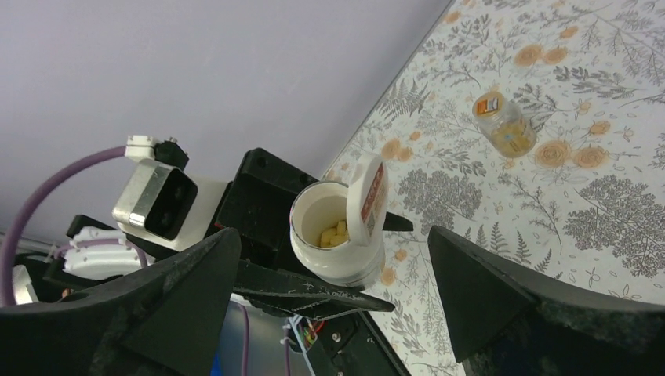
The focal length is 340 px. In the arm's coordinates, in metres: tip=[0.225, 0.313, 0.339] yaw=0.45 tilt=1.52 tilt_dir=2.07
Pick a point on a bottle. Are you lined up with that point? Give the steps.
Bottle: at (504, 125)
Spot straight below the gripper: (354, 243)
Gap right in the image ~ 0.038 m
Gap up in the image ~ 0.235 m
Image right, in the arm's axes = (cos(yaw), sin(yaw)) = (cos(0.45), sin(0.45)) = (0.900, 0.435)
Image up, in the arm's axes = (-sin(yaw), cos(yaw)) = (-0.435, 0.900)
Move = gap right * image right + gap up * image up = 0.038 * (0.900, 0.435) + 0.235 * (-0.435, 0.900) = (-0.068, 0.228) m
Goal = tip + move = (0.225, 0.313) + (-0.068, 0.228) = (0.157, 0.541) m
Distance to move = sqrt((-0.068)**2 + 0.228**2) = 0.238 m
Lined up (within 0.02 m)? 0.238 >= 0.02, so no
